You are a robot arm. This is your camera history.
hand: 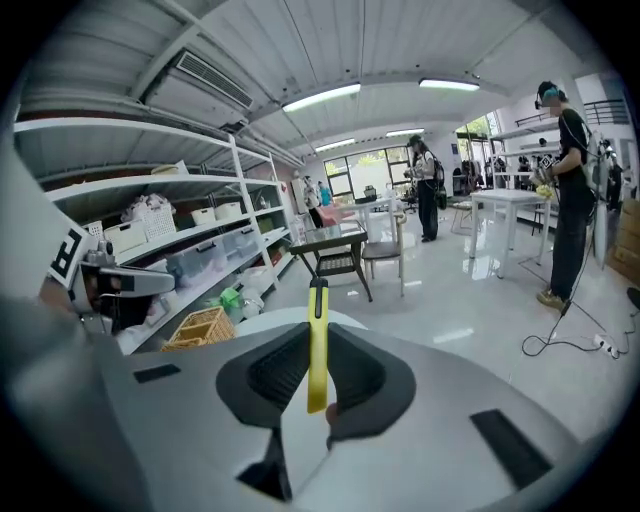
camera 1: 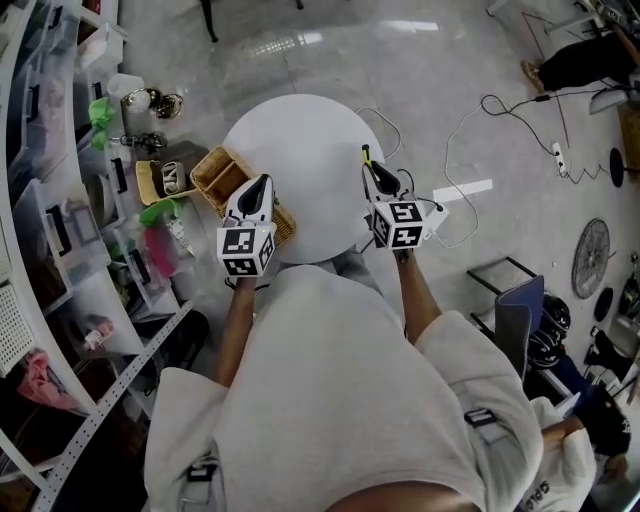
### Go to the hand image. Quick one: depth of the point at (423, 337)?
The camera is 0.84 meters from the point at (423, 337).

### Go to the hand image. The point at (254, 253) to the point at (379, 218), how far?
Estimated: 1.75 meters.

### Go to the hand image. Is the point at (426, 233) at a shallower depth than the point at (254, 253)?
No.

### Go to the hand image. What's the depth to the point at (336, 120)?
3.02 meters, roughly.

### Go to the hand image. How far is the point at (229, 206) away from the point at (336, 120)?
Straight line: 3.52 meters.

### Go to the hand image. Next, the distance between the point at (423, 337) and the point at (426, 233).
1.92 meters or so.

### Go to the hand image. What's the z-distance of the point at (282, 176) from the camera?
Roughly 4.24 meters.

